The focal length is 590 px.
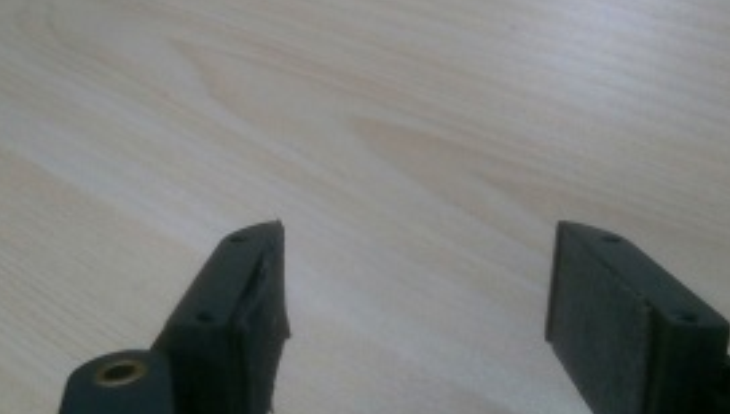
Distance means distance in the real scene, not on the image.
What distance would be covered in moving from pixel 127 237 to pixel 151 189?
18 millimetres

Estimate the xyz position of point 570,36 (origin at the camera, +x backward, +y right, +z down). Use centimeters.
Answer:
(-20.8, 7.3, -6.0)

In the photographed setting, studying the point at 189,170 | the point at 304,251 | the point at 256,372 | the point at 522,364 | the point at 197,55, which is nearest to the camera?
the point at 256,372

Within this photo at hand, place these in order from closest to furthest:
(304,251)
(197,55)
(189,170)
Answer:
(304,251) < (189,170) < (197,55)

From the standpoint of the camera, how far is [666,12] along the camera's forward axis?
8.27 inches

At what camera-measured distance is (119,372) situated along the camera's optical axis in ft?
0.218

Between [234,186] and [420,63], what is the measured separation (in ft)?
0.257

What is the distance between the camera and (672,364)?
71 mm

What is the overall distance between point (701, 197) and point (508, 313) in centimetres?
6.8

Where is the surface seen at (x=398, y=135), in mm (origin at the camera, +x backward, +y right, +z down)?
(-192, 11, -23)

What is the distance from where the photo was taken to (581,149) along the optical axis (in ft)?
0.596

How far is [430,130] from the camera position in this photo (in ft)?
0.629

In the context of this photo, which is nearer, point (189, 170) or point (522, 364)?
point (522, 364)

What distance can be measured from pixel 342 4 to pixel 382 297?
0.125 metres

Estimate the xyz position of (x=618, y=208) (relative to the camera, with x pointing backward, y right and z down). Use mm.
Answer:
(-169, 74, 0)

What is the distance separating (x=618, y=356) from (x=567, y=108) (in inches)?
4.96

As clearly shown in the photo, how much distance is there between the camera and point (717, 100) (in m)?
0.187

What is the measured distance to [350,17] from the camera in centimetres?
22.5

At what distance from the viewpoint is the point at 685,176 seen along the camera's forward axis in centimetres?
17.3

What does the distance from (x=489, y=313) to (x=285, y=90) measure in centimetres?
10.7

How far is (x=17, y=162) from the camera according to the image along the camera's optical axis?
7.96 inches

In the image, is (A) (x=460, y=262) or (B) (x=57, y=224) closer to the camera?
(A) (x=460, y=262)

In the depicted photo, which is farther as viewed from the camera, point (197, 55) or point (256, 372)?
point (197, 55)
